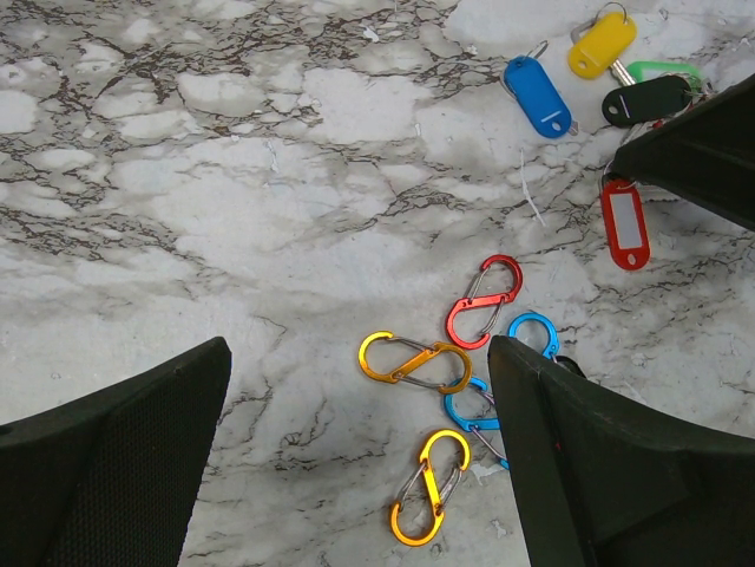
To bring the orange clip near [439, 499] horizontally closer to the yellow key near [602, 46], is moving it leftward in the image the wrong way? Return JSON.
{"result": "yes"}
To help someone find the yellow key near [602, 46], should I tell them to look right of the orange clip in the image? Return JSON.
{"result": "yes"}
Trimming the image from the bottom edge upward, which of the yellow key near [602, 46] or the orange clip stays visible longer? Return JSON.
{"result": "the yellow key"}
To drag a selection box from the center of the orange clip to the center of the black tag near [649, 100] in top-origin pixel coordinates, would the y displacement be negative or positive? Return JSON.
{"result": "negative"}
